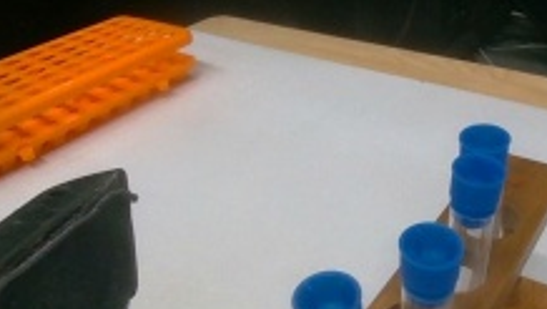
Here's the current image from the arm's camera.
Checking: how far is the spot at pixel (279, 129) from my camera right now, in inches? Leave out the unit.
17.7
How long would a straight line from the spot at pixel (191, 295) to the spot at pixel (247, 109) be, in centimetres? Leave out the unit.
21.7
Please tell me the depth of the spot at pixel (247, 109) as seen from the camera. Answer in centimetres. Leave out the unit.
49.1
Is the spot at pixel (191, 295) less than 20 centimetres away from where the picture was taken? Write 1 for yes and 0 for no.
0
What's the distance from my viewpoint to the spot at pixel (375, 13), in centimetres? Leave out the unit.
164.9
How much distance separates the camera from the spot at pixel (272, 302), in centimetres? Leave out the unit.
29.4
